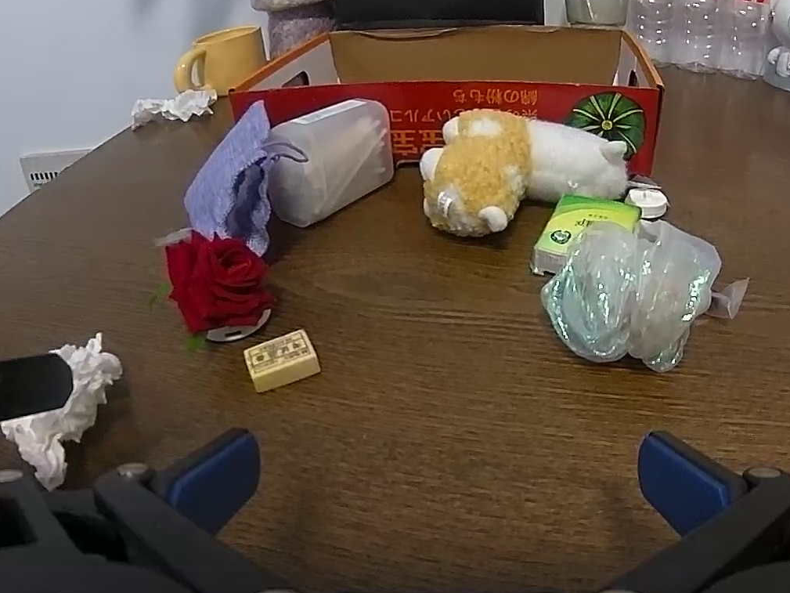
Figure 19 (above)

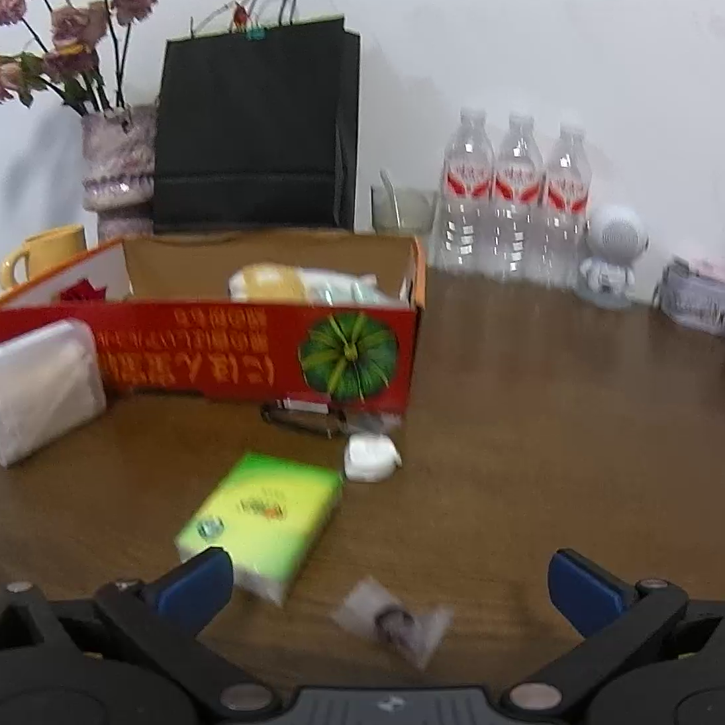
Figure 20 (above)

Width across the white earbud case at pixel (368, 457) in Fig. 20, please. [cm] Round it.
3
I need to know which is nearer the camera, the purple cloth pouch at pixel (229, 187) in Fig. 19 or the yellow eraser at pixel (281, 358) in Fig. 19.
yellow eraser
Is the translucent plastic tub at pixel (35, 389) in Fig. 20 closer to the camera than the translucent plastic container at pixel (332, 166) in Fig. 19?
yes
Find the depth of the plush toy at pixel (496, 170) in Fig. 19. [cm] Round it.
32
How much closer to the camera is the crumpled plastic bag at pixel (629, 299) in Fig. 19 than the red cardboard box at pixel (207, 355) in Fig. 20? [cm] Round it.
6
